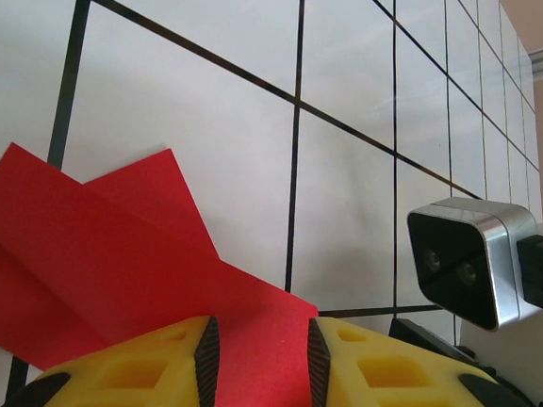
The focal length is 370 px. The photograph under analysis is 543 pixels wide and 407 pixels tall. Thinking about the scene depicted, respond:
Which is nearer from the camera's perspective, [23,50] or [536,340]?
[23,50]

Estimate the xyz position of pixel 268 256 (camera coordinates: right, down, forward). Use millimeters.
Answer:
(-1, 22, 157)

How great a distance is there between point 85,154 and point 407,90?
0.235 meters

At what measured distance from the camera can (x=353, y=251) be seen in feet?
0.671

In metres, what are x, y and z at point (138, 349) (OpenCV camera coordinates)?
(-0.026, 0.029, 0.073)

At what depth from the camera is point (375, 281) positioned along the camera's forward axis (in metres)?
0.218

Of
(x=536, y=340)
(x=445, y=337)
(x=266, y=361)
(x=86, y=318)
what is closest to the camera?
(x=86, y=318)

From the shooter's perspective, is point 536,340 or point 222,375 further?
point 536,340

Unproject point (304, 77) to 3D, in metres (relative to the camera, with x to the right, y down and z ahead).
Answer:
(0.017, -0.063, 0.185)

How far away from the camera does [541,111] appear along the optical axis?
678 mm

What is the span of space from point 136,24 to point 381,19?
7.40 inches

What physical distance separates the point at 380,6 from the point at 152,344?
0.853 ft

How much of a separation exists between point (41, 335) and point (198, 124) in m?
0.083

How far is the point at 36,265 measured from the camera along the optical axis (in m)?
0.086

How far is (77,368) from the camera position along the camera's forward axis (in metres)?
0.065

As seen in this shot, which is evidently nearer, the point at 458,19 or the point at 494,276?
the point at 494,276

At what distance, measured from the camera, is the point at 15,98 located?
0.312 feet

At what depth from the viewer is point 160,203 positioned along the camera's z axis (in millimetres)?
121

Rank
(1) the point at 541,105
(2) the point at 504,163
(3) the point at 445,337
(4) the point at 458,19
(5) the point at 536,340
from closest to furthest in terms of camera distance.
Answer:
(5) the point at 536,340 < (3) the point at 445,337 < (4) the point at 458,19 < (2) the point at 504,163 < (1) the point at 541,105

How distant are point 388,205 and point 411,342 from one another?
0.297ft

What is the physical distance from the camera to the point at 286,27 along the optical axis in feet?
0.584

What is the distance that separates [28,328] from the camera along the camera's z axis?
0.302 ft

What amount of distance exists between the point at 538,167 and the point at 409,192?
0.540 m
